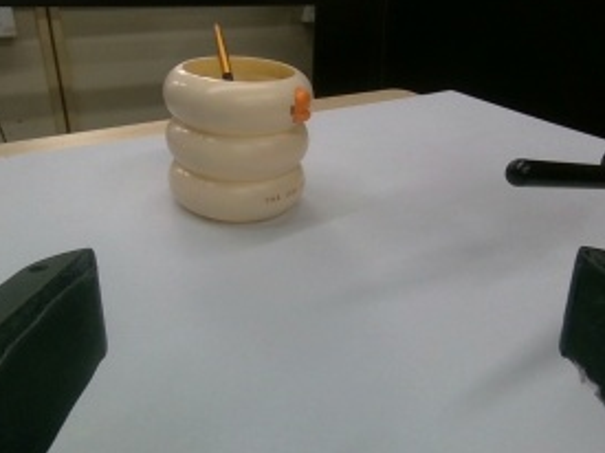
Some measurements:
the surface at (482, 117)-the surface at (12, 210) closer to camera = surface at (12, 210)
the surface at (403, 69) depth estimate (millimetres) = 1538
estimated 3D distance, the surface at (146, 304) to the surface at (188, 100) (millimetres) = 130
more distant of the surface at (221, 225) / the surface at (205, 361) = surface at (221, 225)
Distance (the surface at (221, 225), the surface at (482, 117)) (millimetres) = 428
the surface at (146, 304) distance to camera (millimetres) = 259
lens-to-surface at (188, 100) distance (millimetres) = 298
